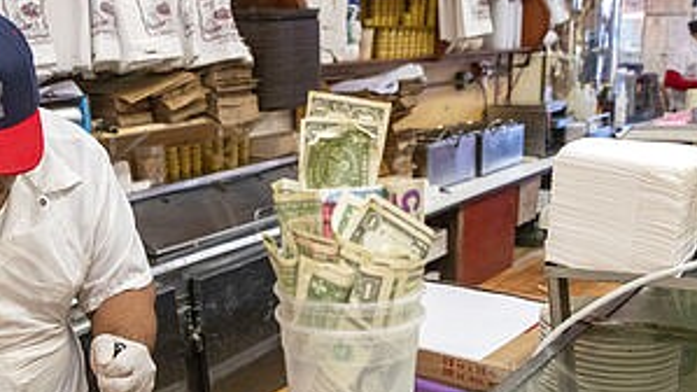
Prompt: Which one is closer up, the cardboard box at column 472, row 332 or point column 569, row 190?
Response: point column 569, row 190

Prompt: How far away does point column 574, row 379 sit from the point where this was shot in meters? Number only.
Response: 1.37

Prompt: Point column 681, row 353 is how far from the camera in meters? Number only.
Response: 1.42

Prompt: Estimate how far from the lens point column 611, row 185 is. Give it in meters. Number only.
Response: 1.32

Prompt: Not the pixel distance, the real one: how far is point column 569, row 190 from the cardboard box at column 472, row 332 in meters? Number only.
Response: 0.56

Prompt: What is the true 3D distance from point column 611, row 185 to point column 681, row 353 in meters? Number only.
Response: 0.25

